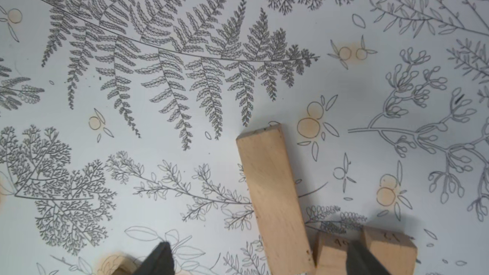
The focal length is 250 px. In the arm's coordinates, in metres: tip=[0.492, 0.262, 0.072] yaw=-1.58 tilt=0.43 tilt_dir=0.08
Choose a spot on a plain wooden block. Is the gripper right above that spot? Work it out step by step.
Plain wooden block: at (261, 144)
Going straight down, the gripper lands at: (260, 208)
Offset right in the image ≈ 0.001 m
Offset up in the image ≈ 0.033 m
Image right, in the arm's axes = (cos(yaw), sin(yaw)) = (cos(-1.58), sin(-1.58)) = (-0.009, -1.000)
Image up, in the arm's axes = (-sin(yaw), cos(yaw)) = (1.000, -0.009)
Move = offset right * image right + offset up * image up = 0.001 * (-0.009, -1.000) + 0.033 * (1.000, -0.009) = (0.033, -0.001) m
Target = tip + move = (0.492, 0.262) + (0.033, -0.001) = (0.525, 0.261) m
Distance to move = sqrt(0.033^2 + (-0.001)^2) = 0.033 m
Lined up (within 0.02 m)? 0.033 >= 0.02, so no
